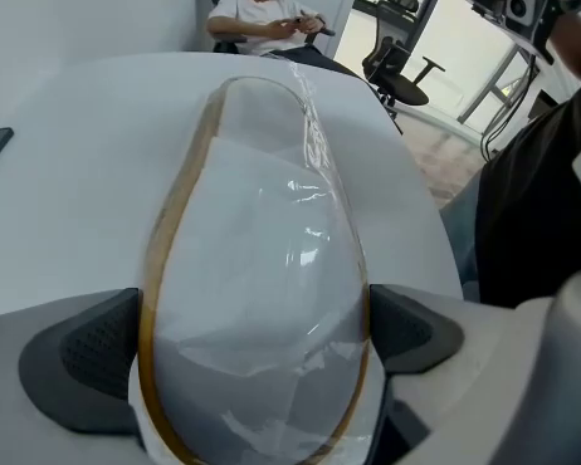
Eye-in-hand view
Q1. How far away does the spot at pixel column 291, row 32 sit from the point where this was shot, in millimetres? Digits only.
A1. 591

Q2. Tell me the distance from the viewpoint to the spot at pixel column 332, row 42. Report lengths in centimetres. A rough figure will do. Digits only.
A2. 117

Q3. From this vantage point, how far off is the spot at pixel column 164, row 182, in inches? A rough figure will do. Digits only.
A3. 4

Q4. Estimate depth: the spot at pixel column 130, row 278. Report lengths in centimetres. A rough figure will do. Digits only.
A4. 9

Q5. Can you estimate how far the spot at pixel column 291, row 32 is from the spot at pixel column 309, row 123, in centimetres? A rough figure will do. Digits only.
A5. 91

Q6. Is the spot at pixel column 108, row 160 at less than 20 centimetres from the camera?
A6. Yes

